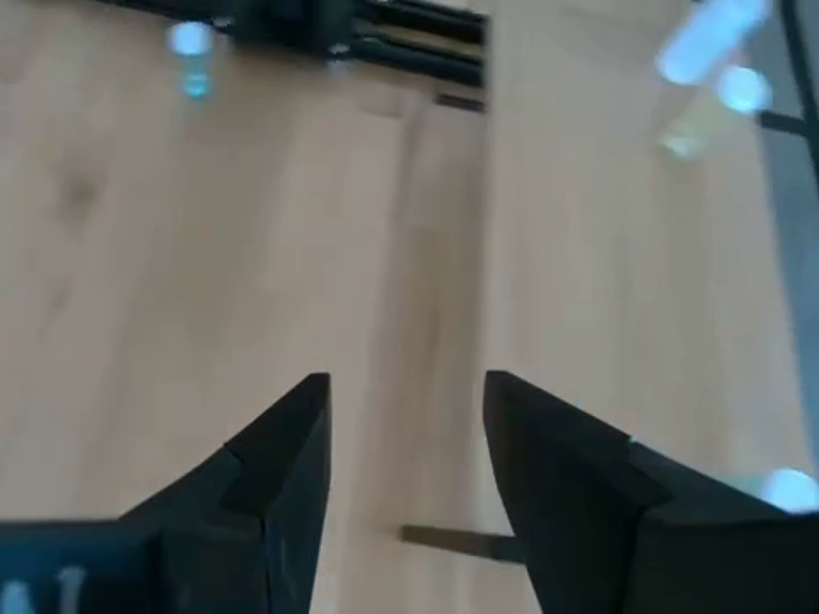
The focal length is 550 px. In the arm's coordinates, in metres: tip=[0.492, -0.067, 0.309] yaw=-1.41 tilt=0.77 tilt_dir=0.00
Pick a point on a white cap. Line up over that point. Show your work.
White cap: at (190, 33)
Where the gripper would land: (311, 492)
Gap right in the image ≈ -0.116 m
Gap up in the image ≈ 0.342 m
Image right, in the arm's axes = (cos(yaw), sin(yaw)) = (cos(-1.41), sin(-1.41)) = (0.160, -0.987)
Image up, in the arm's axes = (-sin(yaw), cos(yaw)) = (0.987, 0.160)
Move = gap right * image right + gap up * image up = -0.116 * (0.160, -0.987) + 0.342 * (0.987, 0.160) = (0.319, 0.169) m
Goal = tip + move = (0.492, -0.067) + (0.319, 0.169) = (0.811, 0.102) m
Length of the move = sqrt(0.319^2 + 0.169^2) = 0.361 m
Lined up to begin with (within 0.02 m)? 0.361 >= 0.02, so no
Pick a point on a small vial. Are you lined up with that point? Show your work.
Small vial: at (729, 103)
Where the gripper would land: (311, 492)
Gap right in the image ≈ 0.217 m
Gap up in the image ≈ 0.200 m
Image right, in the arm's axes = (cos(yaw), sin(yaw)) = (cos(-1.41), sin(-1.41)) = (0.160, -0.987)
Image up, in the arm's axes = (-sin(yaw), cos(yaw)) = (0.987, 0.160)
Move = gap right * image right + gap up * image up = 0.217 * (0.160, -0.987) + 0.200 * (0.987, 0.160) = (0.232, -0.182) m
Goal = tip + move = (0.492, -0.067) + (0.232, -0.182) = (0.724, -0.249) m
Length of the move = sqrt(0.232^2 + (-0.182)^2) = 0.295 m
Lined up (within 0.02 m)? 0.295 >= 0.02, so no
